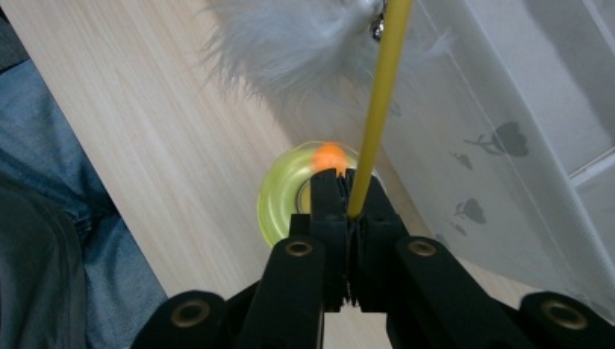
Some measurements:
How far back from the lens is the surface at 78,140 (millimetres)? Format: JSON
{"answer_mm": 353}

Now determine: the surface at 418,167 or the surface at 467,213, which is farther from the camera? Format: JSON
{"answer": "surface at 418,167"}

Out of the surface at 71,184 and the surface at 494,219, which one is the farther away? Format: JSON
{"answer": "surface at 71,184"}

